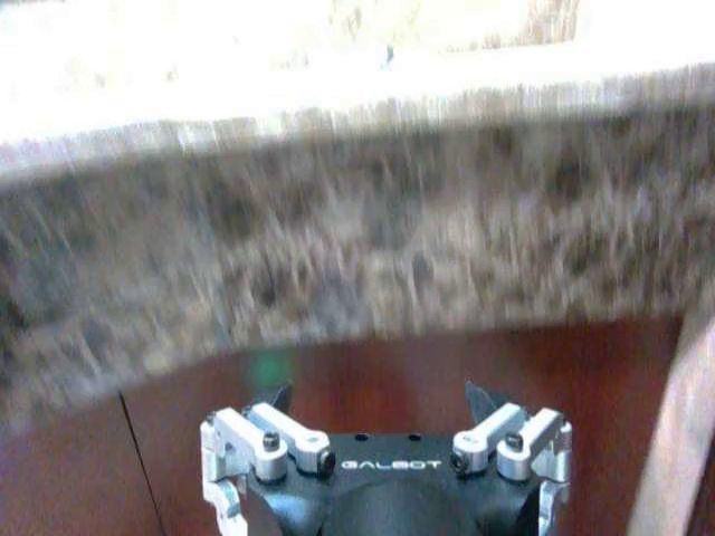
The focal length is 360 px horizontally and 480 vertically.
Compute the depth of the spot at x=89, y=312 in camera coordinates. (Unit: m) about 0.343 meters
